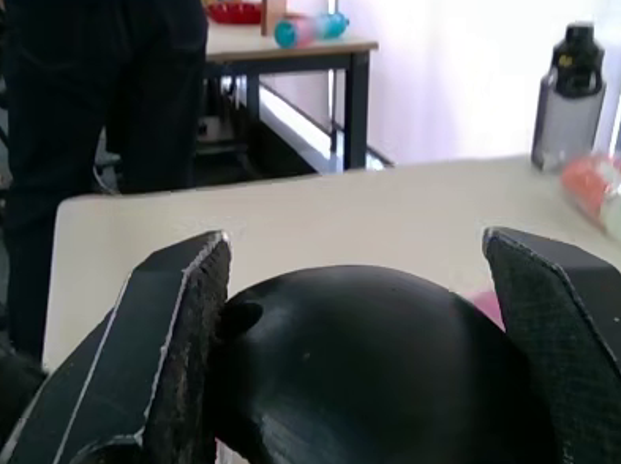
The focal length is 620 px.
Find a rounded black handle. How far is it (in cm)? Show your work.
Pixel: (370, 400)
Opposite edges: (209, 378), (552, 435)
Span in the image = sqrt((552 - 209)**2 + (435 - 378)**2) = 348 px
Real span ~ 4.2 cm
Distance = focal length * real span / span in the image = 620 * 4.2 / 348 = 7.5 cm
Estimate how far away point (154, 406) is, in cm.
6.0
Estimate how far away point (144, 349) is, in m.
0.065
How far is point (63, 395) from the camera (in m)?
0.062
